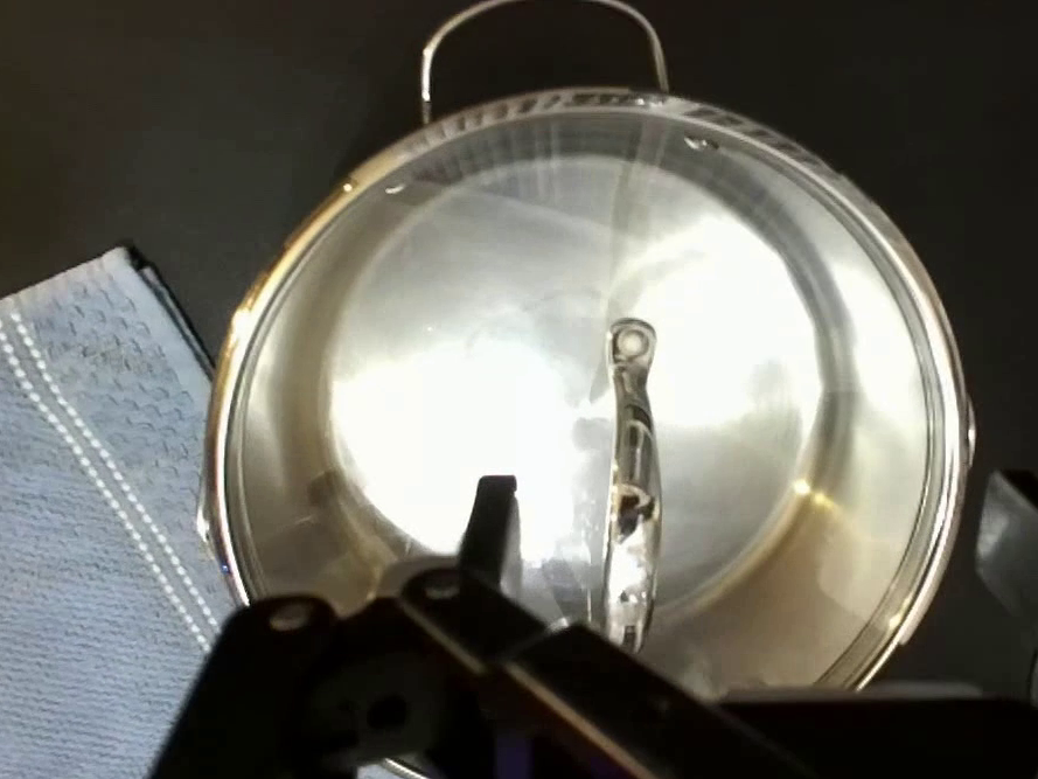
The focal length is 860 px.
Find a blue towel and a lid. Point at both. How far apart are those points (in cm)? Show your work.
Blue towel: pixel (37, 603), depth ≈ 39.2 cm
Lid: pixel (577, 211), depth ≈ 38.2 cm
Difference across the image ≈ 30.3 cm
Depth difference = 39.2 - 38.2 = 1.0 cm
Distance = sqrt(difference across the image^2 + depth difference^2) = sqrt(30.3^2 + 1.0^2) = 30.3 cm
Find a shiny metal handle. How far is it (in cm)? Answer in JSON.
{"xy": [634, 506], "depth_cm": 23.8}
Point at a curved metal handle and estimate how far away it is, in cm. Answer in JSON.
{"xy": [427, 60], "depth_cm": 35.7}
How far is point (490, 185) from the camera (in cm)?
37.4
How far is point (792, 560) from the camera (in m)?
0.407
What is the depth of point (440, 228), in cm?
37.6
